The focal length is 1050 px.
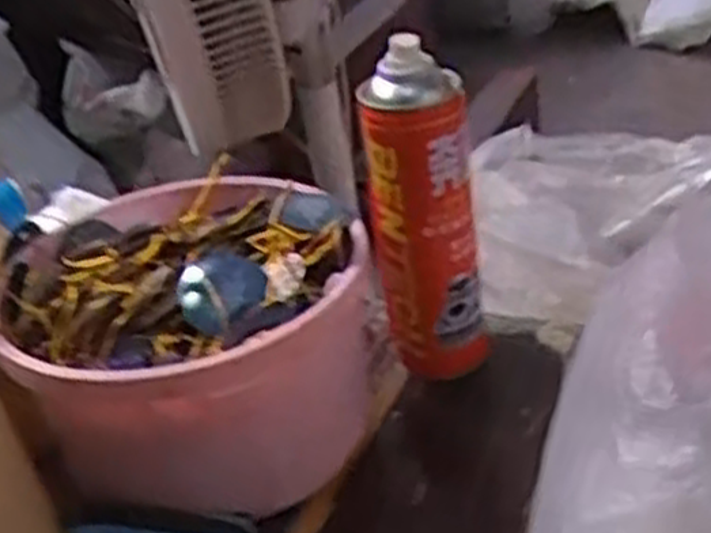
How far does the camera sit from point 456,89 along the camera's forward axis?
0.67 metres

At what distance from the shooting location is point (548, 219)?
1350 mm

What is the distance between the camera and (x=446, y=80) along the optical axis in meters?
0.67

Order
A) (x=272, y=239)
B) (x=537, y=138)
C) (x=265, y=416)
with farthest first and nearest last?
1. (x=537, y=138)
2. (x=272, y=239)
3. (x=265, y=416)

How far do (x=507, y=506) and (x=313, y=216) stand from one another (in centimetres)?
22.0

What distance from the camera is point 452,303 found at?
2.340 feet

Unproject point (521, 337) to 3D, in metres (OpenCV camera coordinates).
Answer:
(0.123, 0.053, 0.774)

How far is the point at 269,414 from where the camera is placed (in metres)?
0.58

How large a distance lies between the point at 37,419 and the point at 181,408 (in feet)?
0.34

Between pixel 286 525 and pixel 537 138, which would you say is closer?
pixel 286 525

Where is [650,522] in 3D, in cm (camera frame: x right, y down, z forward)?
(13.3, 11.5, 45.9)

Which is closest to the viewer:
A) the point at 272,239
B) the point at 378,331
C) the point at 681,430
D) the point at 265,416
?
the point at 681,430

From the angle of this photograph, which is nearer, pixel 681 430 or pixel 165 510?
pixel 681 430

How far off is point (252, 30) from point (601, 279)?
517mm

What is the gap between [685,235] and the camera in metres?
0.59

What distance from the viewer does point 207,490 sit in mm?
599

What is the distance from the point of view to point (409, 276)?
705 millimetres

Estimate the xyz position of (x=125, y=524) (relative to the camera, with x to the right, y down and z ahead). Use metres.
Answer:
(-0.132, 0.149, 0.605)

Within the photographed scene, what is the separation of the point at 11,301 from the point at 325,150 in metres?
0.61

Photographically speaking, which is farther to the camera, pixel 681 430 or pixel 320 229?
pixel 320 229

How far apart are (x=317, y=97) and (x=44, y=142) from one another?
169.3 centimetres

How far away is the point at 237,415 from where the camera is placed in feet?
1.88

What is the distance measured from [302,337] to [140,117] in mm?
2055
